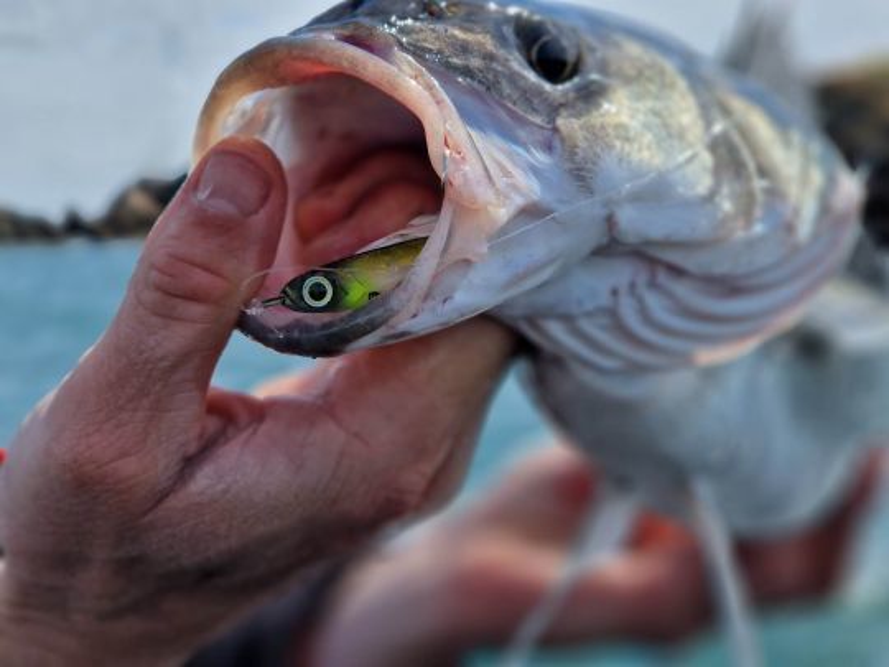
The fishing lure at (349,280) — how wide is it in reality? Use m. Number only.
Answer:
0.013
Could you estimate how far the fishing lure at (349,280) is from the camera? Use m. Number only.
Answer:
0.402
